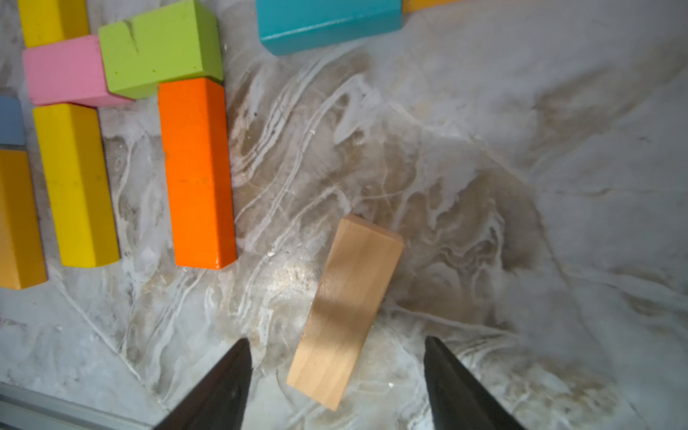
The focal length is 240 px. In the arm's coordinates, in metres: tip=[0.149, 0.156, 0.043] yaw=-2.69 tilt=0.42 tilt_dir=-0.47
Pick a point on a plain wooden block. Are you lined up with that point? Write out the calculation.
Plain wooden block: at (345, 312)
Going straight down, the gripper lands at: (350, 326)
Error right in the image ≈ -0.002 m
Error up in the image ≈ 0.007 m
Image right, in the arm's axes = (cos(yaw), sin(yaw)) = (cos(-2.69), sin(-2.69)) = (-0.900, -0.436)
Image up, in the arm's axes = (-sin(yaw), cos(yaw)) = (0.436, -0.900)
Move = error right × image right + error up × image up = -0.002 × (-0.900, -0.436) + 0.007 × (0.436, -0.900) = (0.005, -0.005) m
Target = tip + move = (0.149, 0.156) + (0.005, -0.005) = (0.154, 0.151) m
Length of the move = √(0.005² + (-0.005)²) = 0.007 m
Lined up (within 0.02 m)? 0.007 < 0.02, so yes
